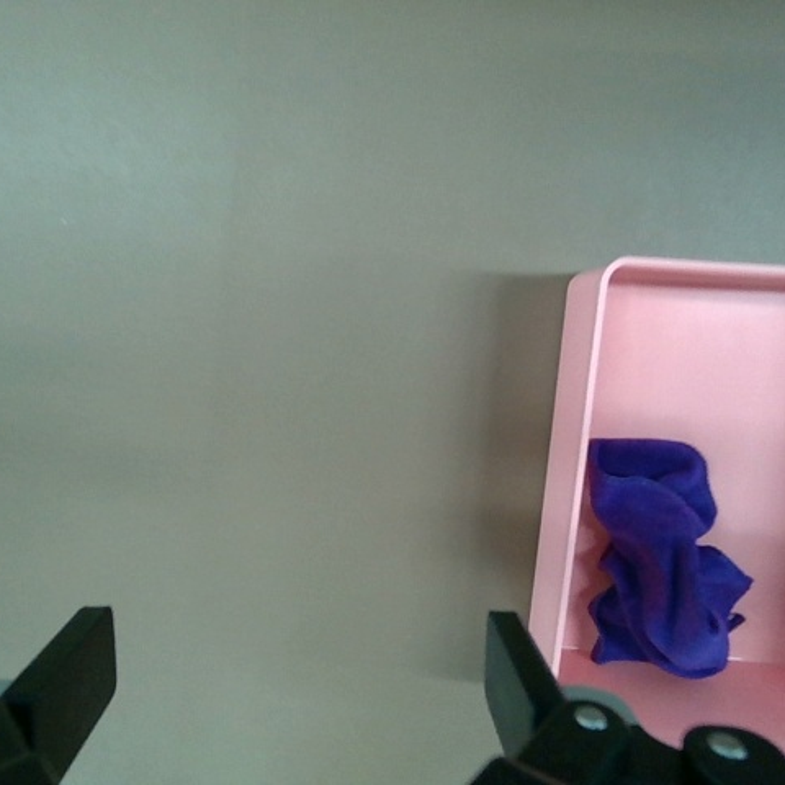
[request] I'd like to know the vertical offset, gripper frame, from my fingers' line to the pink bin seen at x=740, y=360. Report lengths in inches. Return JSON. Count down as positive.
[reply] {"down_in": -2}
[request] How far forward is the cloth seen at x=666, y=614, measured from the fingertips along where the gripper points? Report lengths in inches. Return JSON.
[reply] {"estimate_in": 10}
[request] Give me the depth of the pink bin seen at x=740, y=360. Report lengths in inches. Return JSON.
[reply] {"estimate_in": 18}
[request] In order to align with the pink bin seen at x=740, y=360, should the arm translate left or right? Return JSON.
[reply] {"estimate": "right"}
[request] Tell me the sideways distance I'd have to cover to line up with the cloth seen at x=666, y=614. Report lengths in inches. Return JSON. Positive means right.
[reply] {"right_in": 9}
